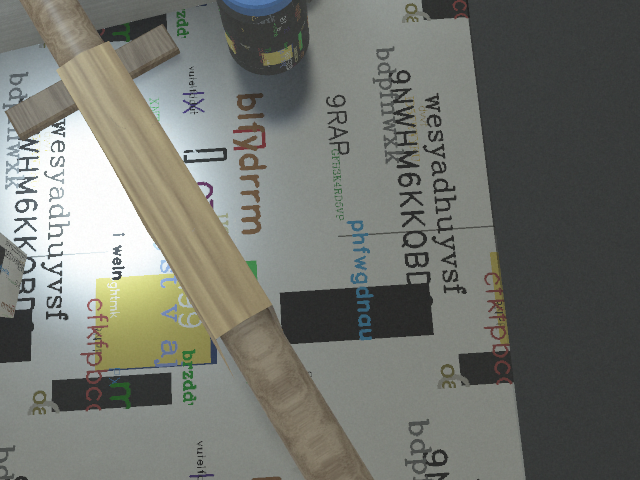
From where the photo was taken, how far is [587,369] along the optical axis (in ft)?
4.718

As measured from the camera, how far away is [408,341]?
757 mm

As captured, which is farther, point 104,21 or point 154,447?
point 104,21

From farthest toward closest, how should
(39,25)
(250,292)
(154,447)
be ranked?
1. (154,447)
2. (39,25)
3. (250,292)

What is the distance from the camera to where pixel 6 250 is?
2.438 feet

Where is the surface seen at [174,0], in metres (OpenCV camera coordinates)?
(-0.131, -0.216, 0.836)

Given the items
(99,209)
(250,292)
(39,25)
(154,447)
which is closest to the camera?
(250,292)

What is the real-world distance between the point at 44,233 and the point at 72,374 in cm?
12.5

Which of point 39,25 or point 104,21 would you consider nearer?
point 39,25

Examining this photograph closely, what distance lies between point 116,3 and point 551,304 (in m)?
0.905

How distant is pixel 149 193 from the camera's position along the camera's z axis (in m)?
0.470

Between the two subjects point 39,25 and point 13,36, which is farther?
point 13,36

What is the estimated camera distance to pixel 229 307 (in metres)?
0.450

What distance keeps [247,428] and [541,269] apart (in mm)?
858

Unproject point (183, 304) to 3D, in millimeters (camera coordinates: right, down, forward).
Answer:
(-113, 54, 772)

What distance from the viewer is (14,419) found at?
749 millimetres

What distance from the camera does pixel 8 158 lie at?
0.815m

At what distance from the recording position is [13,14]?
79.5cm

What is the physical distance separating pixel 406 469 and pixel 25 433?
1.003 ft

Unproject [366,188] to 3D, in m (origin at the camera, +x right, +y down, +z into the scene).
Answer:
(0.040, -0.044, 0.797)

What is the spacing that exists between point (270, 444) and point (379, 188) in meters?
0.233

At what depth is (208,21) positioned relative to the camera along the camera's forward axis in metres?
0.848

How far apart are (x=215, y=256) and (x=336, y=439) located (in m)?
0.106
